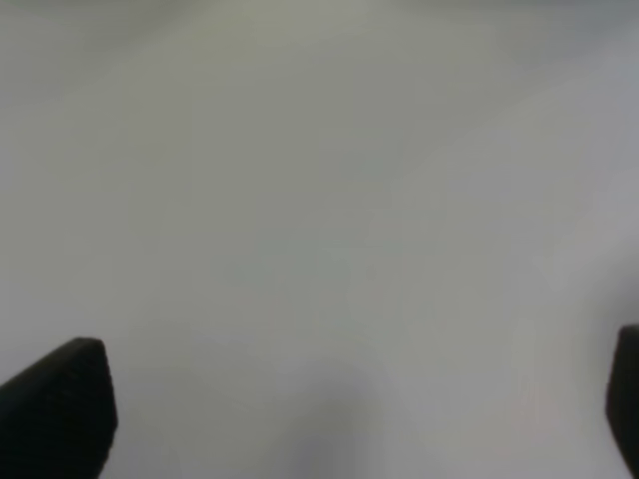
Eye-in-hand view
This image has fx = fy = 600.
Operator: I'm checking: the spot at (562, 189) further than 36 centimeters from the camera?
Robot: No.
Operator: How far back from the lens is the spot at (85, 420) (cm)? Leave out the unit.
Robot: 11.0
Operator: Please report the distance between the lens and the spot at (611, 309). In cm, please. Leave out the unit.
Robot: 17.0
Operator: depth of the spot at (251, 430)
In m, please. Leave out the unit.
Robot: 0.175
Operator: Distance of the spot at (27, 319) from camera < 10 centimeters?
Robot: No.
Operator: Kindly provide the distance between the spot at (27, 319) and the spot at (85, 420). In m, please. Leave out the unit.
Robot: 0.109
